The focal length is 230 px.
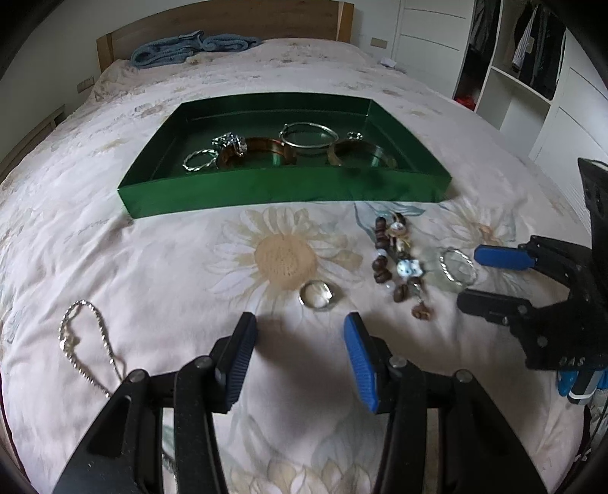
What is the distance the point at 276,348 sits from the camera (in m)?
0.12

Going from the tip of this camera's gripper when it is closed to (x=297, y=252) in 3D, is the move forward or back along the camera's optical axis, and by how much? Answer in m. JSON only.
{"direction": "forward", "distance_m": 0.022}

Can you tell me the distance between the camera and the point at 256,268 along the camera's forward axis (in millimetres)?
143

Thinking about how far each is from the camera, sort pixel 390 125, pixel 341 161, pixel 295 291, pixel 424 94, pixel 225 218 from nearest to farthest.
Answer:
pixel 295 291 → pixel 225 218 → pixel 341 161 → pixel 390 125 → pixel 424 94

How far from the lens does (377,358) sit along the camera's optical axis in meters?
0.08

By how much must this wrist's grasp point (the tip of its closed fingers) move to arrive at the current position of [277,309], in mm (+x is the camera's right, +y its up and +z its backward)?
(-13, 4, 1)

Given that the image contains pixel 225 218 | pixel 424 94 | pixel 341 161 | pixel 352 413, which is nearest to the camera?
pixel 352 413

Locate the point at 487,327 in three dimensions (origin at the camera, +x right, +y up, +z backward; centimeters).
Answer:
(14.1, -5.4, -12.7)

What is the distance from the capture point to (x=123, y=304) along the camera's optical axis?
0.12 metres

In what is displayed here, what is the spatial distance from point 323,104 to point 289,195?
232 millimetres

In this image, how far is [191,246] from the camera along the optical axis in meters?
0.15

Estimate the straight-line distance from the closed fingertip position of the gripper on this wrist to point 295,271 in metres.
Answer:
0.03

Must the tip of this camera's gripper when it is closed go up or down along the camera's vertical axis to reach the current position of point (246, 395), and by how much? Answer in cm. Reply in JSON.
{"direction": "down", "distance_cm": 3.6}

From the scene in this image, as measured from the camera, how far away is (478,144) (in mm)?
333

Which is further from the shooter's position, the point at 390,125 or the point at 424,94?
the point at 424,94

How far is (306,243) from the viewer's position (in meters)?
0.16

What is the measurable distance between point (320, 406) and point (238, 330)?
0.188 ft

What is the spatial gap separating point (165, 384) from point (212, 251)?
0.320ft

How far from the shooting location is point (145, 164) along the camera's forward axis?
0.597 feet

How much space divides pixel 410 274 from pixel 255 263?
10.3 cm

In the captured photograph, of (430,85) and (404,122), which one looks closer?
(404,122)

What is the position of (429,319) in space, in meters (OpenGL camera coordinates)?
(0.083, -0.041, -0.130)

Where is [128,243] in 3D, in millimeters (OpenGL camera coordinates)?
(-138, 10, -150)

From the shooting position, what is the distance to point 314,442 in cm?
9.0

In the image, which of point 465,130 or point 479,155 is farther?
point 465,130

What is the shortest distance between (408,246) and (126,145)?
0.39 metres
